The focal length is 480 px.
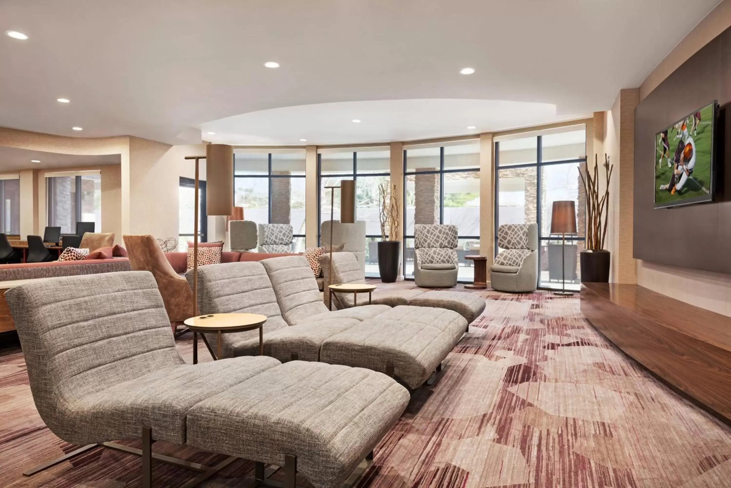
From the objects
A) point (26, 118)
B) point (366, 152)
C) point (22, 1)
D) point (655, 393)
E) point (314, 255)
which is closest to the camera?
point (655, 393)

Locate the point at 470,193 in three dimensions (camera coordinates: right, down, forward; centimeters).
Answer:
(228, -110, 1044)

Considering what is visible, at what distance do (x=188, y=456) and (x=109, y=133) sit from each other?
8.67 meters

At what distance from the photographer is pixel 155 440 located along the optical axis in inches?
68.1

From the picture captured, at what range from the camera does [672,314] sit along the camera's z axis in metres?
3.73

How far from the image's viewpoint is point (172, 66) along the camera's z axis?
17.7ft

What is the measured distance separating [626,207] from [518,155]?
12.4ft

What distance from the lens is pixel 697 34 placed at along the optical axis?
4227 mm

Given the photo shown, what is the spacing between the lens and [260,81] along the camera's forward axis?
5.95 metres

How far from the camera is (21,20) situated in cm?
427

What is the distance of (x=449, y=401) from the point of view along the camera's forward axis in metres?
2.94

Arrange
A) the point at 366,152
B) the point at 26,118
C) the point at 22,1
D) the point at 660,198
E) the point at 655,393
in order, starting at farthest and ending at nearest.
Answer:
the point at 366,152, the point at 26,118, the point at 660,198, the point at 22,1, the point at 655,393

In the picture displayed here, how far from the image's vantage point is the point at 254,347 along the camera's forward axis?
2.94 metres

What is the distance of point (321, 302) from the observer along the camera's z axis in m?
3.98

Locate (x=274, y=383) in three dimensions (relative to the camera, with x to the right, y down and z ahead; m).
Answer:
(-0.36, 0.55, 1.88)

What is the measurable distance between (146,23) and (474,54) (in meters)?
3.16

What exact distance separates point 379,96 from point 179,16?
9.64 feet

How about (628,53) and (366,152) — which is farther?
(366,152)

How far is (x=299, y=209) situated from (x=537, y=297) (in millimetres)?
6193

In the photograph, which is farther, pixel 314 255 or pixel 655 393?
pixel 314 255

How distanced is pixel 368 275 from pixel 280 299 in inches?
306

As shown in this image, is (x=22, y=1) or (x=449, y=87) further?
(x=449, y=87)

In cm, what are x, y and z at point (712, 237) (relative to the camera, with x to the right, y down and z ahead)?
(271, -5, 375)
